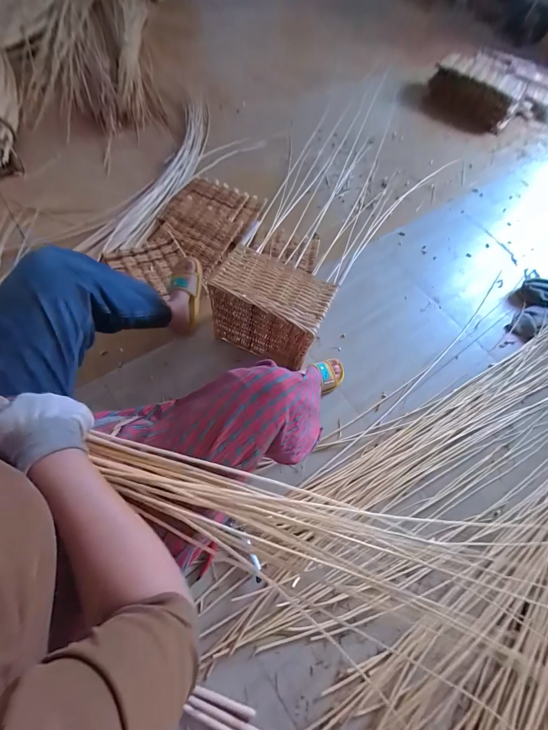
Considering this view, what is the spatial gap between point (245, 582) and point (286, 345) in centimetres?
60.9

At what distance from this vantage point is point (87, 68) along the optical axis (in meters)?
1.366

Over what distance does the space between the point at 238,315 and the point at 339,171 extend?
39.29 inches

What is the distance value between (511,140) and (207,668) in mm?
2749

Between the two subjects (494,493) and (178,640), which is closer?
(178,640)

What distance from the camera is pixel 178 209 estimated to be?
3.815 ft

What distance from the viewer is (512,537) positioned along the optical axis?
2.710 ft

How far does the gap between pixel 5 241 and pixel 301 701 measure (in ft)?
5.304

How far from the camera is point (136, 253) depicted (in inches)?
41.93

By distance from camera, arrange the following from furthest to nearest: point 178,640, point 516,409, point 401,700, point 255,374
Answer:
point 516,409 > point 401,700 > point 255,374 > point 178,640

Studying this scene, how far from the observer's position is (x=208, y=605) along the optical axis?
2.268 feet

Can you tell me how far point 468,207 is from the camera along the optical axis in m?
1.462

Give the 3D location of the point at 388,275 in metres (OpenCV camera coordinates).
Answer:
(0.453, -0.354, 1.180)

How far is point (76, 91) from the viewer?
140.6 centimetres

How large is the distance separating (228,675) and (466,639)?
558 mm

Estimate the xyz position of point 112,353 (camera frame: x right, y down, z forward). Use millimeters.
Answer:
(-506, -35, 933)

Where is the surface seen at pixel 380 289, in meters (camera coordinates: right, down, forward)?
(0.405, -0.289, 1.136)

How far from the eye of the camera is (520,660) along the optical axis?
680 millimetres

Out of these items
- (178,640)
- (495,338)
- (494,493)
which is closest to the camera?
(178,640)

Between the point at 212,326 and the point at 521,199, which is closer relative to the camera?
the point at 212,326

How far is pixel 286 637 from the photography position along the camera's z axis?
2.243 feet

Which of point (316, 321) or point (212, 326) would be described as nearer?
point (316, 321)

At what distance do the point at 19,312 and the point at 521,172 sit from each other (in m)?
2.310
